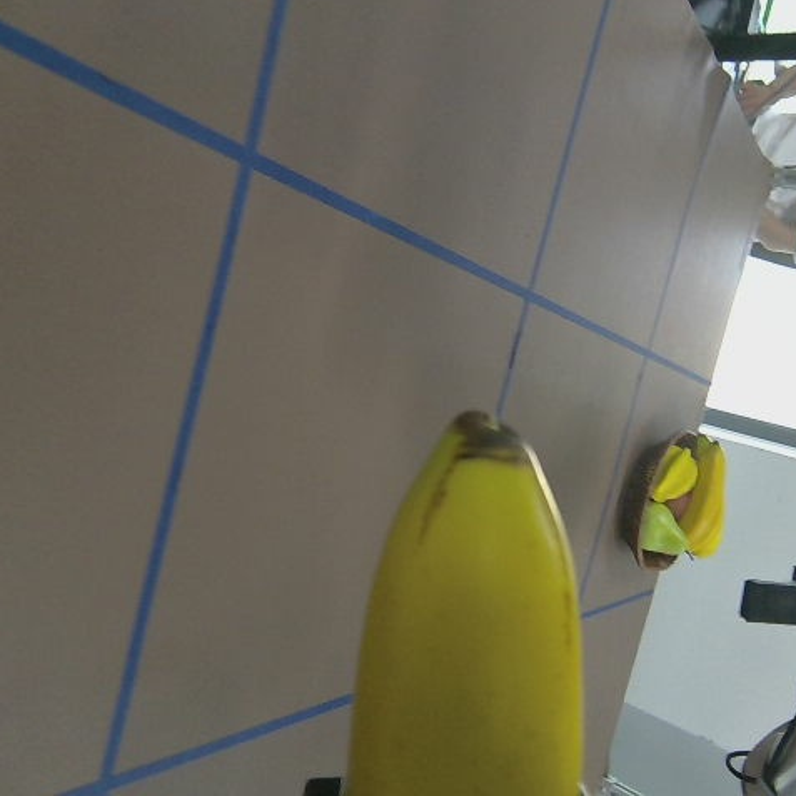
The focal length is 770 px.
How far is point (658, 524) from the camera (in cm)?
117.2
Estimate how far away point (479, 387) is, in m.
0.746
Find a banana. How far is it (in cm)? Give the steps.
Pixel: (471, 675)
Opposite edges: (369, 604), (578, 604)
Apparent size = 578 - 369 = 209 px
True size ≈ 3.5 cm
Depth = focal length * true size / apparent size = 770 * 3.5 / 209 = 12.9 cm
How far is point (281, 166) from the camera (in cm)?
48.1
